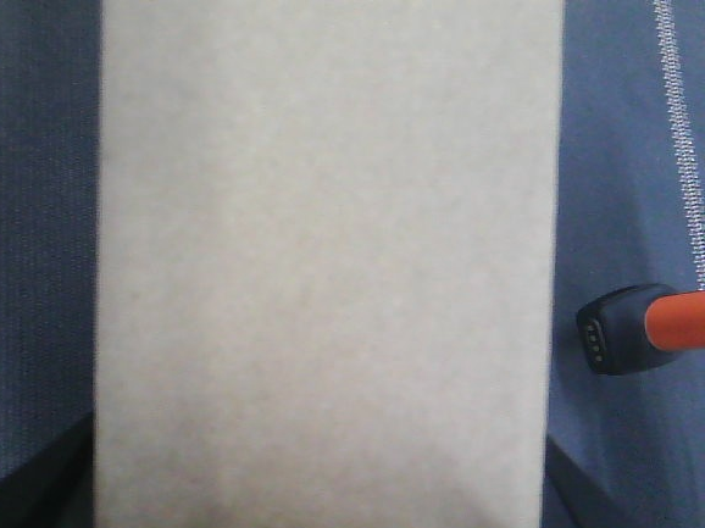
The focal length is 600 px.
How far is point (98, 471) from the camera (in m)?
0.07
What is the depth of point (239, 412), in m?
0.07
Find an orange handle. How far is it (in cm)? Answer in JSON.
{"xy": [676, 316], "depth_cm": 32.5}
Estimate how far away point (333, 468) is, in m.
0.07
